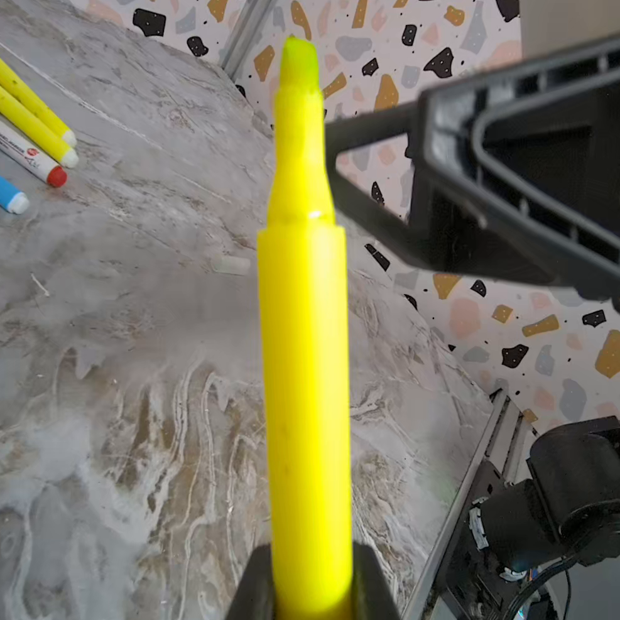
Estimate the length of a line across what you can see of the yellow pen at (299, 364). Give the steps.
Real size: about 1.3 cm
Endpoints: (263, 366), (348, 362)
Size in the image = sqrt((348 - 263)^2 + (366 - 362)^2) = 85 px
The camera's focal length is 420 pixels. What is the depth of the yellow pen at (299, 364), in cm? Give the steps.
Depth = focal length * real size / size in the image = 420 * 1.3 / 85 = 6.4 cm
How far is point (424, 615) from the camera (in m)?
0.32
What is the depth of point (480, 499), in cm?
42.1
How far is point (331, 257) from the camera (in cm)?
6.5
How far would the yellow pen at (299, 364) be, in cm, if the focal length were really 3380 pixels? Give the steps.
Depth = focal length * real size / size in the image = 3380 * 1.3 / 85 = 51.7 cm
